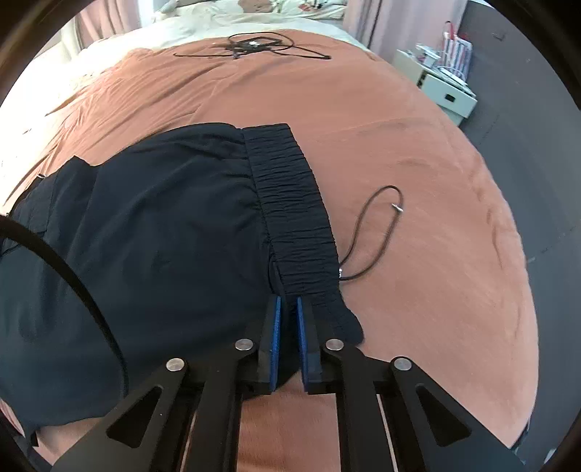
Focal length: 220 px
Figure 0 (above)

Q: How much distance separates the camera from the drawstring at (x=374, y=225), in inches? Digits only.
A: 7.5
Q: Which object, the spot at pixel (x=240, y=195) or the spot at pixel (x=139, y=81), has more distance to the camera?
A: spot at pixel (x=139, y=81)
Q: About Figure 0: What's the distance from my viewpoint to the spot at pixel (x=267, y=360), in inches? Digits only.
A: 2.7
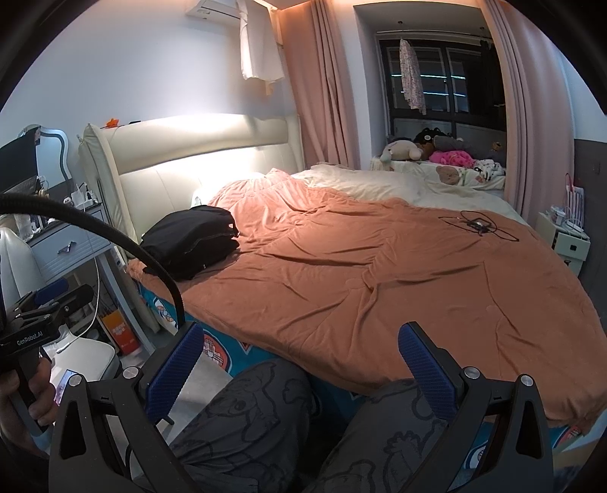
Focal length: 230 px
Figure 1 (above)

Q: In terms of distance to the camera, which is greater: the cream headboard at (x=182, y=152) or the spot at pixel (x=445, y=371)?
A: cream headboard at (x=182, y=152)
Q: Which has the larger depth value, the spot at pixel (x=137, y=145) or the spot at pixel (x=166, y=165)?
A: spot at pixel (x=166, y=165)
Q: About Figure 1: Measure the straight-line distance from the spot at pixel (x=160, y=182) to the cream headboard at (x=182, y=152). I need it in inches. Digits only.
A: 8.2
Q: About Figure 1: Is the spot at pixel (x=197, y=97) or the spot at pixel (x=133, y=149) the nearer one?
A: spot at pixel (x=133, y=149)
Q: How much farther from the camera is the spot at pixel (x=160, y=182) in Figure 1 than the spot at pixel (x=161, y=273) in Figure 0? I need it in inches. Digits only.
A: 30.1
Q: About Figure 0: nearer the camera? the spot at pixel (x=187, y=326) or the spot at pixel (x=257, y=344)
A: spot at pixel (x=257, y=344)
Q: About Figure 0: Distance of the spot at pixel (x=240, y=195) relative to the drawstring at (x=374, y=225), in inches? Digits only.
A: 4.5
